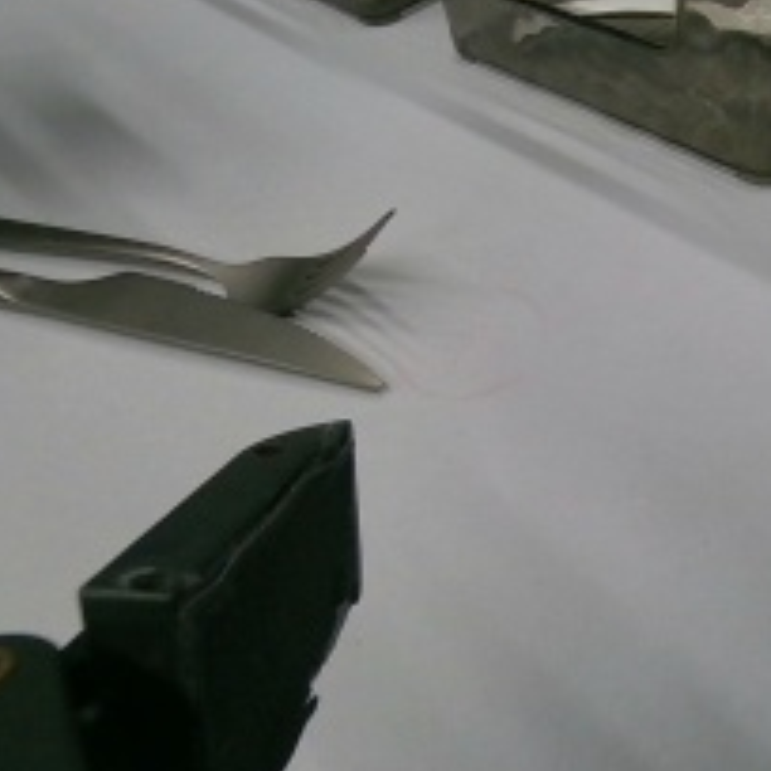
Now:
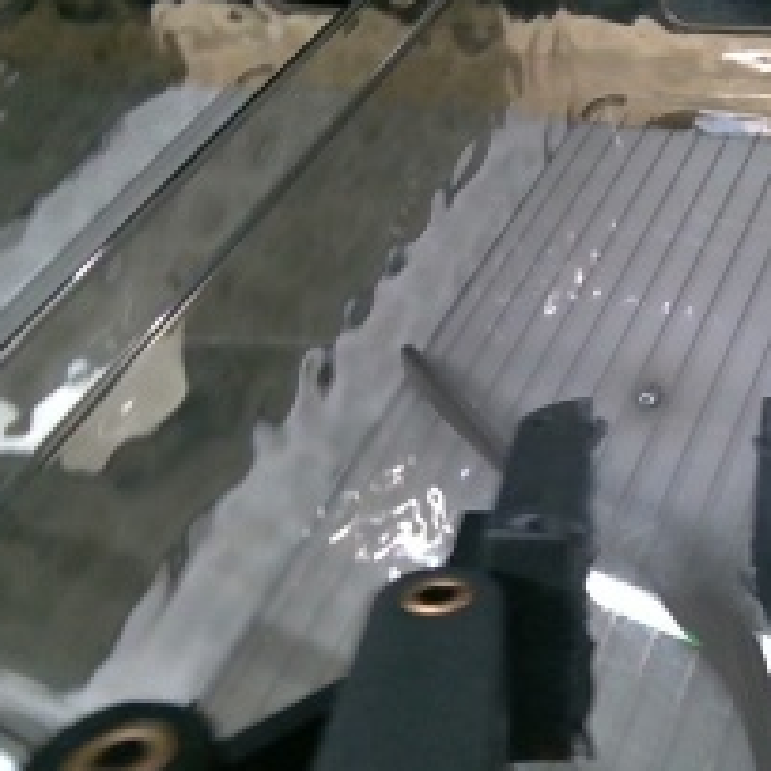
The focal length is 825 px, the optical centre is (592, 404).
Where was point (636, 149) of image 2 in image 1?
out of view
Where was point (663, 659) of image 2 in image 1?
out of view
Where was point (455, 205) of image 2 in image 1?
out of view
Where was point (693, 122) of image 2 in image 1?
out of view
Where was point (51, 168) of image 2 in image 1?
out of view
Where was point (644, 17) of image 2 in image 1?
out of view
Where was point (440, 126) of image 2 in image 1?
out of view
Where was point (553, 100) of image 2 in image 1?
out of view
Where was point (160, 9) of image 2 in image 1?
out of view
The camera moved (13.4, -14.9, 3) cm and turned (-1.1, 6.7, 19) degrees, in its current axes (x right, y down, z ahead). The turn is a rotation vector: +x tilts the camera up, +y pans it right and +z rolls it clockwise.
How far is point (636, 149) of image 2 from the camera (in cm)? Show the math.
Match in image 1: out of view, so can't triangulate
Estimated depth ≈ 28.8 cm
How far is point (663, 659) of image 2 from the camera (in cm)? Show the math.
Match in image 1: out of view, so can't triangulate
Estimated depth ≈ 18.3 cm
